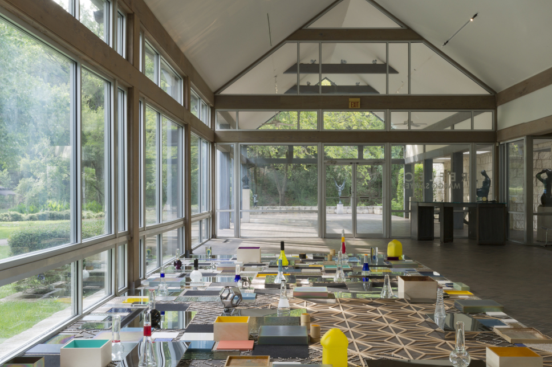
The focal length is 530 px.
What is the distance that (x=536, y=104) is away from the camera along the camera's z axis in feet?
36.6

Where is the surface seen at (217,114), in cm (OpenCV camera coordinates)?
(-144, -168, 1305)

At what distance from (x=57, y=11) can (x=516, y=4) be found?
7940 millimetres

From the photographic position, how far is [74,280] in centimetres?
473

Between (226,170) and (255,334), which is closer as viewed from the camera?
(255,334)

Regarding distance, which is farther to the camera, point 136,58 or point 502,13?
point 502,13

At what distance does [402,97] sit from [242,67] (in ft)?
12.9

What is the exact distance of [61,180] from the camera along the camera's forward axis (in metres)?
4.48

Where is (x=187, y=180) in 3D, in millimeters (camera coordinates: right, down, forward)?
(-1643, -46, 9831)

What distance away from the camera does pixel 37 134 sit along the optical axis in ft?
13.2

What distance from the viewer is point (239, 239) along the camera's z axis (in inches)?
499

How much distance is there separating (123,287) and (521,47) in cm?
879

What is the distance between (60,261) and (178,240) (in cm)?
525

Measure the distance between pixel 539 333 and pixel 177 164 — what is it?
22.3 feet

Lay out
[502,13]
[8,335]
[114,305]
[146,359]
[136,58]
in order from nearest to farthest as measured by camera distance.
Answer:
[146,359]
[8,335]
[114,305]
[136,58]
[502,13]

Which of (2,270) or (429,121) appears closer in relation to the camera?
(2,270)

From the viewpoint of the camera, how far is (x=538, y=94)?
36.4 ft

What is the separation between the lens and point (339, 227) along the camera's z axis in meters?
13.2

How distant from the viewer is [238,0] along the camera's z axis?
27.8ft

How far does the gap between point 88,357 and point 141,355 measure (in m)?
0.29

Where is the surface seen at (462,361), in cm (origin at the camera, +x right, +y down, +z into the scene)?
(100, 96, 285)

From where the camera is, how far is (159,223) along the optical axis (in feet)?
25.6

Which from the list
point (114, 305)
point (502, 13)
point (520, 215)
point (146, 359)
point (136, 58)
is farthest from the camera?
point (520, 215)
